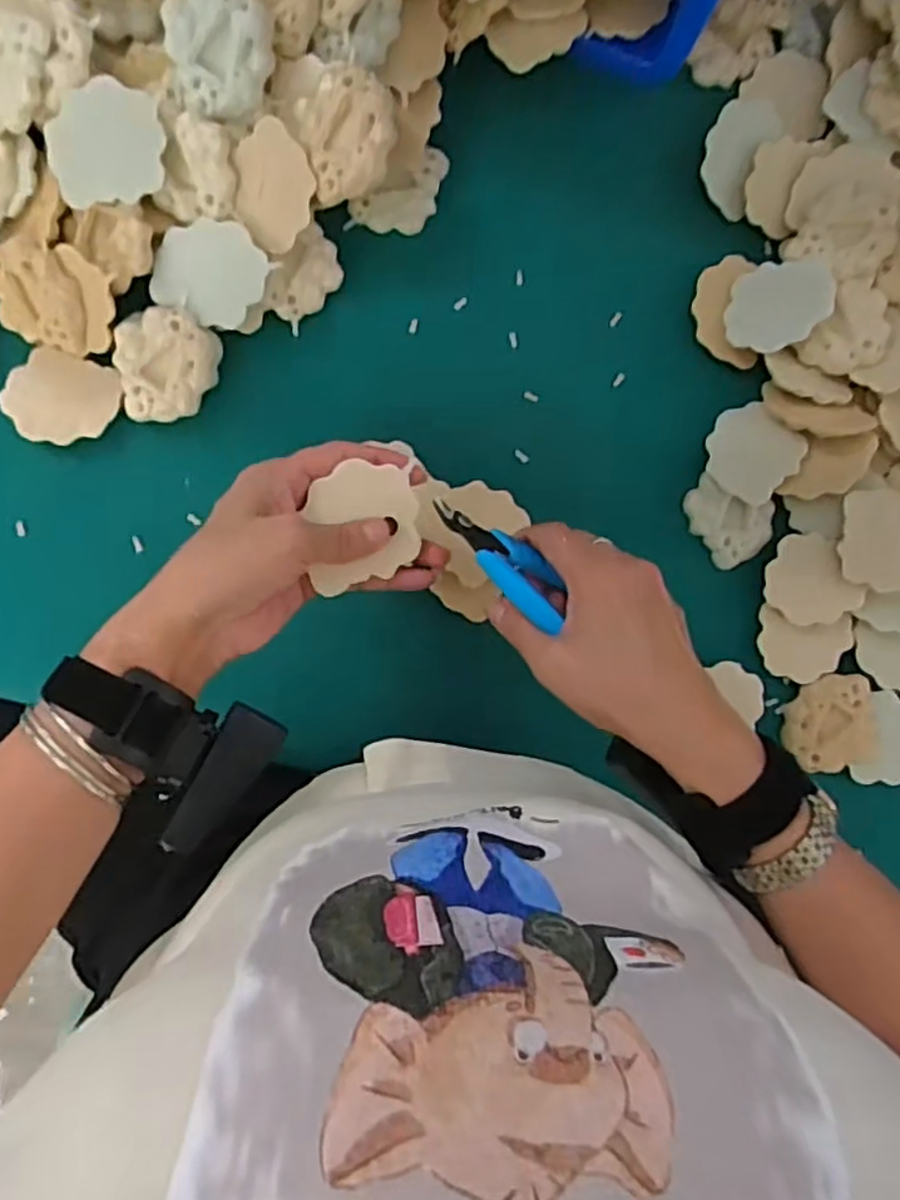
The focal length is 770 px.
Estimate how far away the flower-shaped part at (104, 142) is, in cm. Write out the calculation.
Edges: (104, 75), (104, 203)
Physical size ≈ 6.9 cm
Apparent size = 203 - 75 = 128 px
Depth = focal length * physical size / apparent size = 770 * 6.9 / 128 = 41.5 cm
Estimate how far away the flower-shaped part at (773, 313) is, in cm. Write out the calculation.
Edges: (724, 310), (834, 310)
Physical size ≈ 6.8 cm
Apparent size = 834 - 724 = 110 px
Depth = focal length * physical size / apparent size = 770 * 6.8 / 110 = 47.6 cm
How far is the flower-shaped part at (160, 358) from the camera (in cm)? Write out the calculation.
Edges: (167, 308), (167, 423)
Physical size ≈ 6.9 cm
Apparent size = 423 - 308 = 115 px
Depth = focal length * physical size / apparent size = 770 * 6.9 / 115 = 46.2 cm
